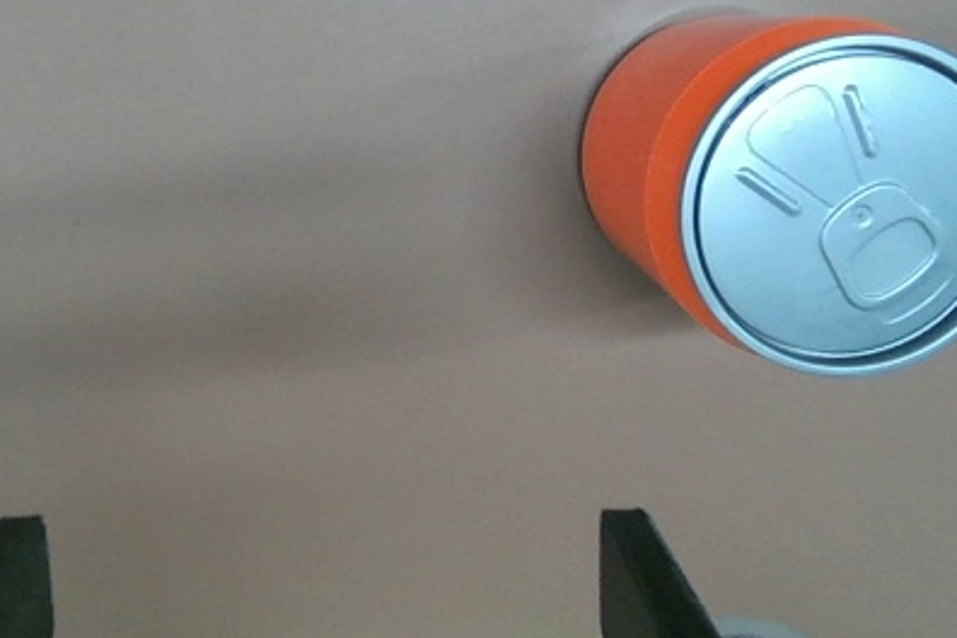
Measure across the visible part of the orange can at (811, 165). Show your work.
Real size: about 16.2 cm
Edges: (732, 341), (876, 24)
Size in the image = sqrt((876 - 732)^2 + (341 - 24)^2) = 348 px
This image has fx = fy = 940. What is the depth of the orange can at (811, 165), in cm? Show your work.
Distance from the camera = focal length * real size / size in the image = 940 * 16.2 / 348 = 43.8 cm
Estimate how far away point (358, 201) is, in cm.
64.8
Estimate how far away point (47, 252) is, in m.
0.658
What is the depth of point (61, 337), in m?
0.669
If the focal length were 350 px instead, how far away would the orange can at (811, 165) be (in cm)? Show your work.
Distance from the camera = focal length * real size / size in the image = 350 * 16.2 / 348 = 16.3 cm
